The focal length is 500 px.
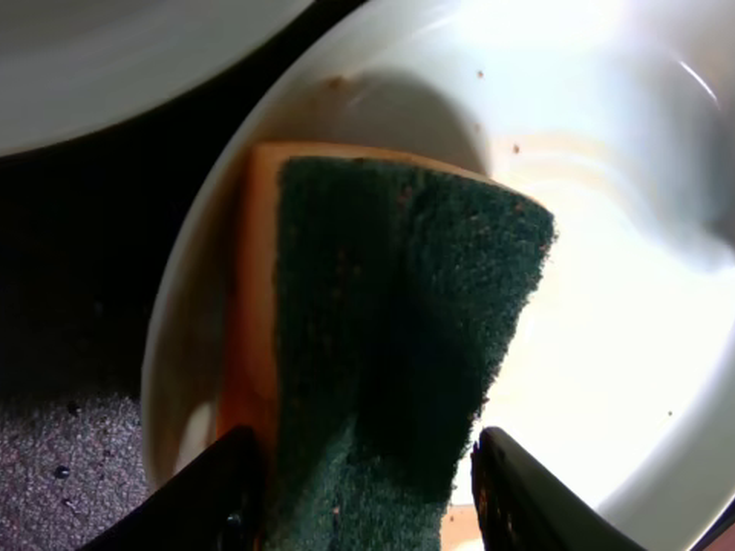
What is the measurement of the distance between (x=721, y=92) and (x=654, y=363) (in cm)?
8.2

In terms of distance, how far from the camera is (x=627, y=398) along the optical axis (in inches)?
6.32

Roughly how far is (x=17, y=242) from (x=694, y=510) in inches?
8.14

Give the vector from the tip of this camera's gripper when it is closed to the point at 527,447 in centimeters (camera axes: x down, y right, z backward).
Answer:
(1.8, 5.0, -5.5)

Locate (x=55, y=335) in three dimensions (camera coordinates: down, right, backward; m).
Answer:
(0.012, -0.060, -0.095)

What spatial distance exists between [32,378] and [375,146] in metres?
0.083

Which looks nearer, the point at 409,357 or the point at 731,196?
the point at 409,357

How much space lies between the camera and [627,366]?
15.6 centimetres

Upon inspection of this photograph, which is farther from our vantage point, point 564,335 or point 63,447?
point 564,335

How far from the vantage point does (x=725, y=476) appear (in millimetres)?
164

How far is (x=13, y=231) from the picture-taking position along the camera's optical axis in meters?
0.088

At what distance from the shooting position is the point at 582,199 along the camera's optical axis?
0.129 m

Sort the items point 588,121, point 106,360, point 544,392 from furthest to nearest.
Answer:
1. point 544,392
2. point 588,121
3. point 106,360

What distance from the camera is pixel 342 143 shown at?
0.101 metres

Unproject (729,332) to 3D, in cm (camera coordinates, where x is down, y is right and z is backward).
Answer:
(2.0, 12.3, -16.8)

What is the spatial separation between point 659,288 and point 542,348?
0.140 ft

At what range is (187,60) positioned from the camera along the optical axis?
0.082 meters

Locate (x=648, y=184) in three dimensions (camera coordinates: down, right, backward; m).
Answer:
(-0.025, 0.076, -0.134)

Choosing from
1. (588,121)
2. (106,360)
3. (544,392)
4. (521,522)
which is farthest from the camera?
(544,392)

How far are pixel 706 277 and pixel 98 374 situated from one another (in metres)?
0.172

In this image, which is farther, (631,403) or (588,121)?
(631,403)

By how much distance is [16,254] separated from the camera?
8.9cm

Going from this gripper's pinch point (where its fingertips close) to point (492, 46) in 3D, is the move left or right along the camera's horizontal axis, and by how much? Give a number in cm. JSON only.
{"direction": "right", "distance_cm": 2.7}

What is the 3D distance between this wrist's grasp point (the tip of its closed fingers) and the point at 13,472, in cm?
7.1

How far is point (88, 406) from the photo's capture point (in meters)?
0.101

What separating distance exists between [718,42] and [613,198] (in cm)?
4.2

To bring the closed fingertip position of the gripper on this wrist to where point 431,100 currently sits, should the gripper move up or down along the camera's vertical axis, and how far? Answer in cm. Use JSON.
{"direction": "up", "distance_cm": 7.1}
